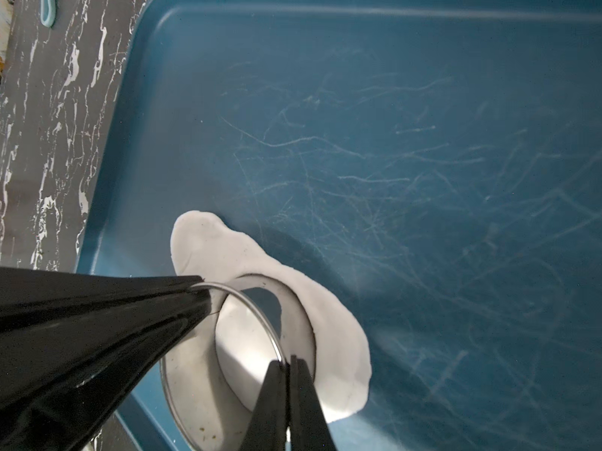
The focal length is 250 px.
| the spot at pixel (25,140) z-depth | 13.2in |
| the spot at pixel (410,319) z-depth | 4.3in |
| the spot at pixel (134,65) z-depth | 7.6in |
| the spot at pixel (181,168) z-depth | 6.8in |
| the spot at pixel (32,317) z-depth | 3.3in |
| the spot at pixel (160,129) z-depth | 7.3in |
